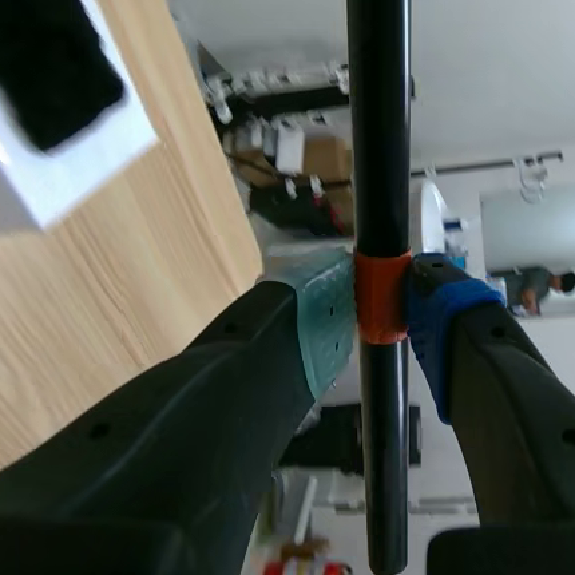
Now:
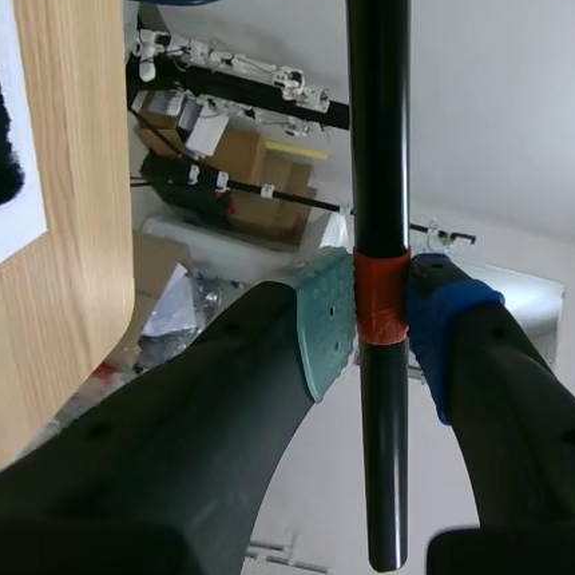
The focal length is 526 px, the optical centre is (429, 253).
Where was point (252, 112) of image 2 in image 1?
[321, 119]
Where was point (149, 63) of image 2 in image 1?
[223, 105]
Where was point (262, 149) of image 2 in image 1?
[342, 149]
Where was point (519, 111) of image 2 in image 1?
[563, 13]
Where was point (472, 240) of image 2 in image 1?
[560, 157]
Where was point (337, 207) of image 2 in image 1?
[423, 172]
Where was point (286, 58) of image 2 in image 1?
[331, 53]
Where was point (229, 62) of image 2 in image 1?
[286, 78]
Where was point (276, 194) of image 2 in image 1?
hidden
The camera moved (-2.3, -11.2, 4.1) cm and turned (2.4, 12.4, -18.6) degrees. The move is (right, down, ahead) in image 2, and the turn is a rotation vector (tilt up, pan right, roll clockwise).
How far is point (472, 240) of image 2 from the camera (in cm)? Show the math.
In image 1: (560, 157)
Lens distortion: small
Corrected for the turn = (560, 157) rotated by (-2.4, -12.4, 18.6) degrees = (464, 209)
Disparity in y = 209 - 240 = -31 px
Pixels from centre = 209 - 253 = -44 px
Depth = (focal length × move down - pixels from centre × move ahead) / disparity = (526 × (-11.2) - (-44) × 4.1) / (-31) = (-5891.2 - (-180.4)) / (-31) = -5710.8 / (-31) = 184.2 cm
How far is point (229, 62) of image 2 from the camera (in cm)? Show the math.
In image 1: (286, 78)
Lens distortion: small
Corrected for the turn = (286, 78) rotated by (-2.4, -12.4, 18.6) degrees = (226, 33)
Disparity in y = 33 - 62 = -29 px
Pixels from centre = 33 - 253 = -220 px
Depth = (focal length × move down - pixels from centre × move ahead) / disparity = (526 × (-11.2) - (-220) × 4.1) / (-29) = (-5891.2 - (-902)) / (-29) = -4989.2 / (-29) = 172.0 cm
